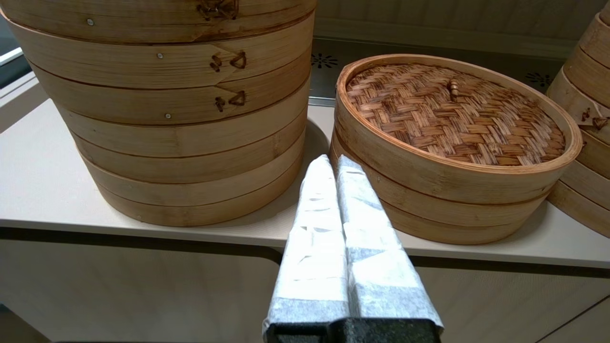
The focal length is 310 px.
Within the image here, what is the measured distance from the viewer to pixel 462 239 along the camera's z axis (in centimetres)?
31.3

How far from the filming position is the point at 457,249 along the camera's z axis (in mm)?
316

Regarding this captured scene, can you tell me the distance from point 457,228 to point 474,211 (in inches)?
1.04

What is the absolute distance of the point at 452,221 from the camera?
0.969 ft

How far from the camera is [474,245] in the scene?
1.066 feet

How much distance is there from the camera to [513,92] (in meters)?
0.381

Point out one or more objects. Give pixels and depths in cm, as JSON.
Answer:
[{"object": "low steamer", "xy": [448, 214], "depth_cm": 29.1}]

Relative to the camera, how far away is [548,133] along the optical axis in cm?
32.8

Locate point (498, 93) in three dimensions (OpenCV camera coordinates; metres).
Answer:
(0.242, -0.099, 0.380)

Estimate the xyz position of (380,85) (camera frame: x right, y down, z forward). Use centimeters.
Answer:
(9.4, -10.8, 38.0)

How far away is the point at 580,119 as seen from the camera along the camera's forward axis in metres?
0.342

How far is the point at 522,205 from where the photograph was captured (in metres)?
0.290
